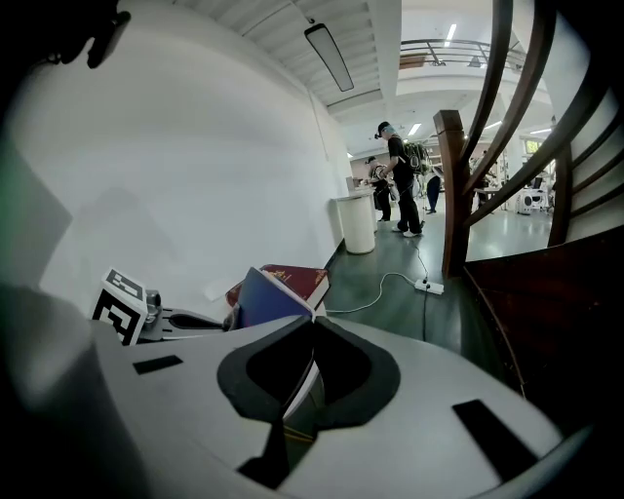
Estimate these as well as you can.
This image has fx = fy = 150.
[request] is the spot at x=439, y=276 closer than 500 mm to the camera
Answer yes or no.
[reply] no
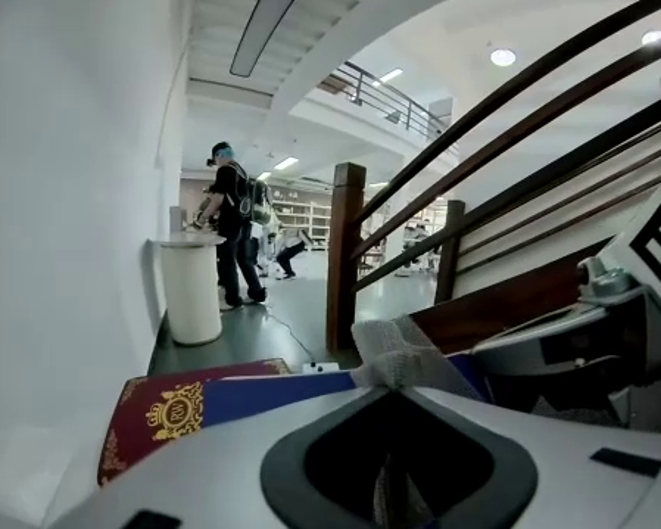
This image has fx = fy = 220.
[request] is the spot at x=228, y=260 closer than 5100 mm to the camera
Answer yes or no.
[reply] yes
